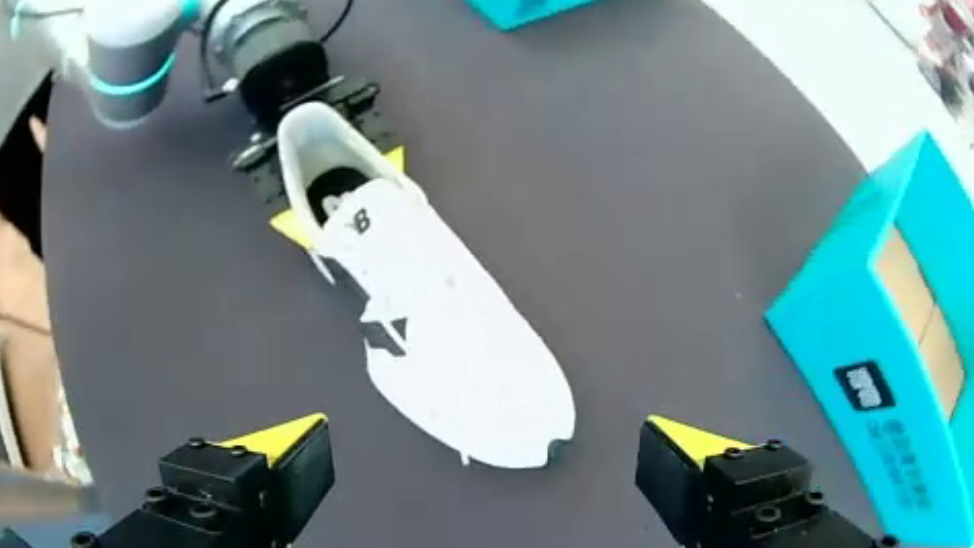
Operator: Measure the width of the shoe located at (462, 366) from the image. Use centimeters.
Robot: 8.8
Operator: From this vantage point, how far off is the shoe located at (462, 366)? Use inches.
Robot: 9.9
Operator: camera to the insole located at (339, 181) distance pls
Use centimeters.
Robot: 32.2
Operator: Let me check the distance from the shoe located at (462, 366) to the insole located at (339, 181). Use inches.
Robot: 6.9
